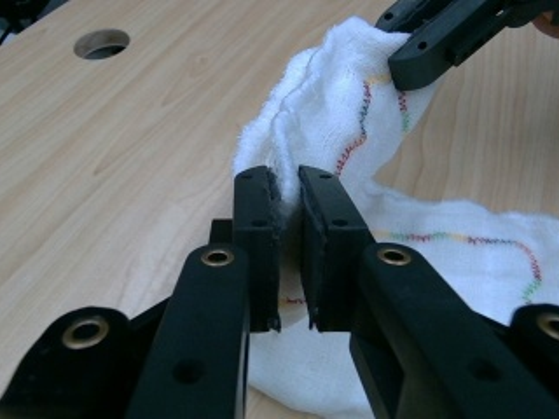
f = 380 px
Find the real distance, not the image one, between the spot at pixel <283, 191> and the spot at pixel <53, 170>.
Measured point to point, the spot at pixel <283, 191> and the spot at pixel <53, 170> are 210 mm apart.
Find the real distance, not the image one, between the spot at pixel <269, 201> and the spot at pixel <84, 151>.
Measured point to point, the spot at pixel <269, 201> and the spot at pixel <84, 151> are 214 mm apart.
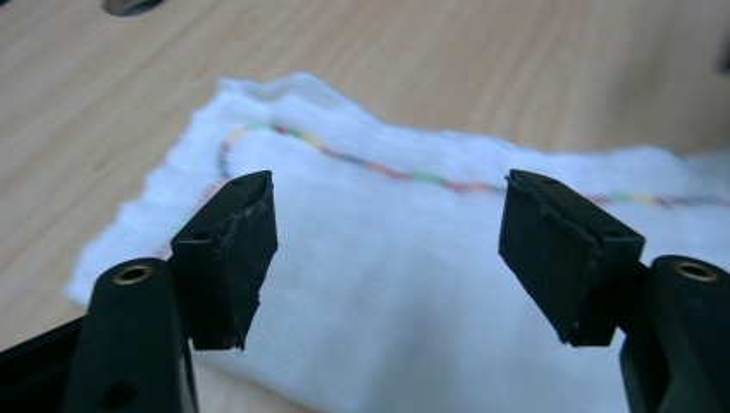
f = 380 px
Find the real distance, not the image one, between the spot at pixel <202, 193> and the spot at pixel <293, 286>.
Measured point to point, the spot at pixel <202, 193> and the spot at pixel <293, 286> are 69 mm apart.
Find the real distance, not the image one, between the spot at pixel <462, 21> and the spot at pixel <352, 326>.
Measured point to point, the spot at pixel <462, 21> and the spot at pixel <352, 326> are 201 mm apart.
